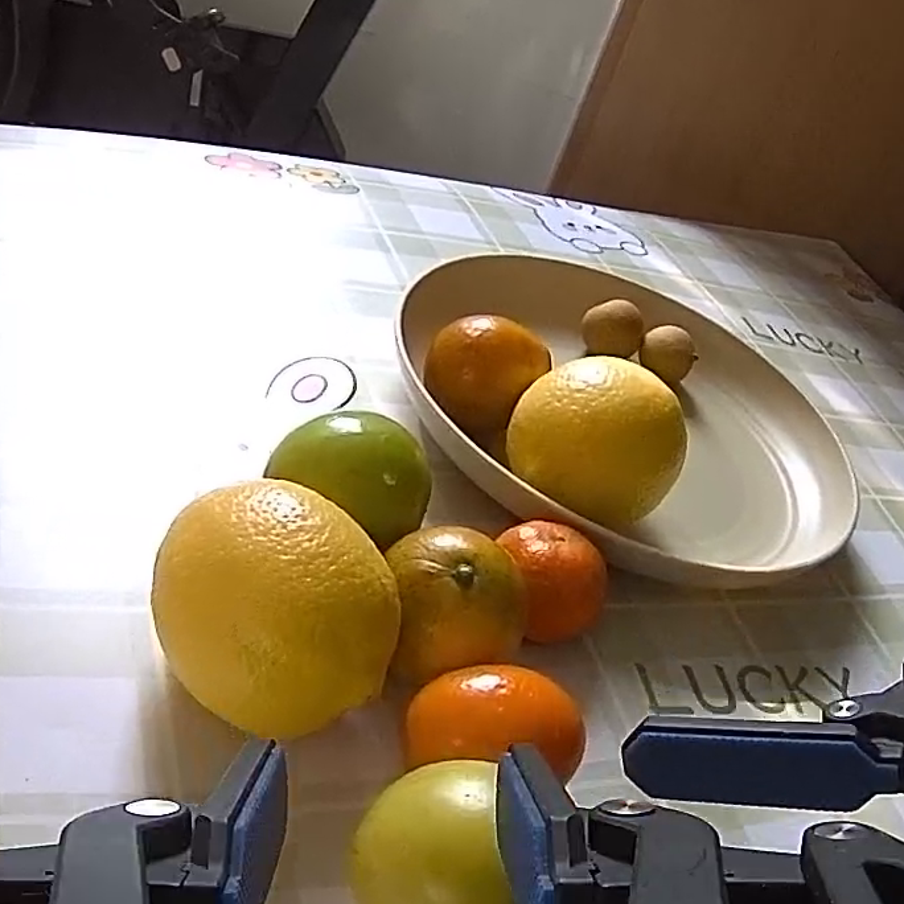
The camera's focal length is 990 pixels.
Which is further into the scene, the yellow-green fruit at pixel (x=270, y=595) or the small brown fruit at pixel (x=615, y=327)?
small brown fruit

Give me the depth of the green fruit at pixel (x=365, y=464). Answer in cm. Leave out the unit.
26.3

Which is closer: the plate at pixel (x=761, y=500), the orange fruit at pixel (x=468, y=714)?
orange fruit

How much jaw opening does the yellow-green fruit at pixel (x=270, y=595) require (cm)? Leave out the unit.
5.3

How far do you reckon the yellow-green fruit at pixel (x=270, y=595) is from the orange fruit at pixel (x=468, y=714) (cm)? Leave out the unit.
5.3

